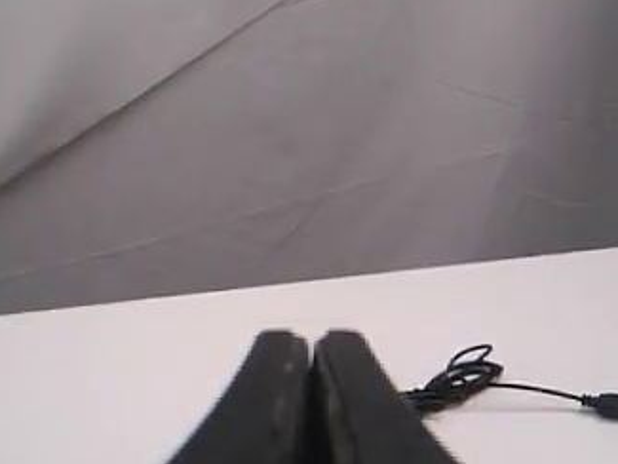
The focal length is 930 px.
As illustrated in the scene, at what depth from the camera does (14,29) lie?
3.666 feet

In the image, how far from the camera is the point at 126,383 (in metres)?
0.65

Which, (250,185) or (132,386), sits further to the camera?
(250,185)

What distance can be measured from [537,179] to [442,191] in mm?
113

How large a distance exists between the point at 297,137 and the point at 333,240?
5.67 inches

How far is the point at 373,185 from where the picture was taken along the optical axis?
3.792 feet

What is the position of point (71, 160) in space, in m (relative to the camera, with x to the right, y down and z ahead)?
(-0.302, -0.091, 1.183)

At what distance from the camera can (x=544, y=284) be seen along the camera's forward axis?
0.66 metres

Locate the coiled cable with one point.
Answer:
(461, 379)

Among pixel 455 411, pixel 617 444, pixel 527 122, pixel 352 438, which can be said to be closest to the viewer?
pixel 352 438

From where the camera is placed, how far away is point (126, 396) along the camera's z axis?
0.63m

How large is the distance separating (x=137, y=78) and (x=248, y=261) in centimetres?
27.5

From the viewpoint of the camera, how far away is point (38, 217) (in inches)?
48.11

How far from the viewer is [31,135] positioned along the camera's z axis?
46.12 inches

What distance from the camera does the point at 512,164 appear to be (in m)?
1.12

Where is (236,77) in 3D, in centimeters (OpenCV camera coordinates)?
(-8.7, -18.7, 111.7)

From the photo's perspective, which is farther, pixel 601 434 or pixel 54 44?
pixel 54 44

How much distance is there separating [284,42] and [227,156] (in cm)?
16.3
